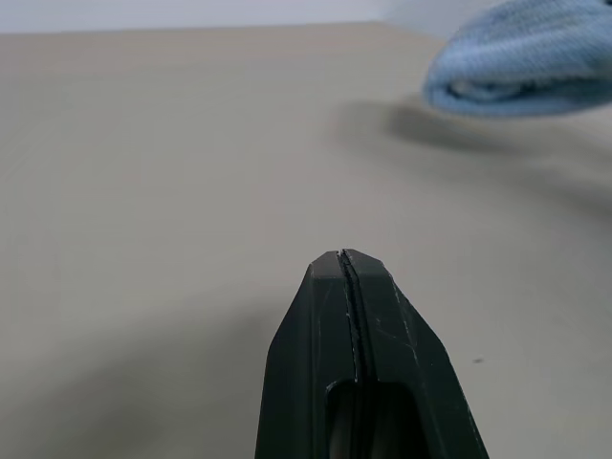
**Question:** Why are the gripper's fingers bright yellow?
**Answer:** They aren't yellow; they're black.

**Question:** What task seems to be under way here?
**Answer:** The robot seems to be handling or folding a cloth.

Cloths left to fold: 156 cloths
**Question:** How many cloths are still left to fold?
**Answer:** 156 cloths

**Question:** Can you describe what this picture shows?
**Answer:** A dark gripper with its fingers together points out over a plain, pale greyish-beige surface, with a folded blue cloth at the upper right.

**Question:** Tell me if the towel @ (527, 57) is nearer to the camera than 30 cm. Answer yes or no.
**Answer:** Yes.

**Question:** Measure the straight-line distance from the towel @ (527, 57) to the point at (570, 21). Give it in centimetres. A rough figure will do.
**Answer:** roughly 3 cm

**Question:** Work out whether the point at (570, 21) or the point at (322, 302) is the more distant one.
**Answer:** I think the point at (570, 21).

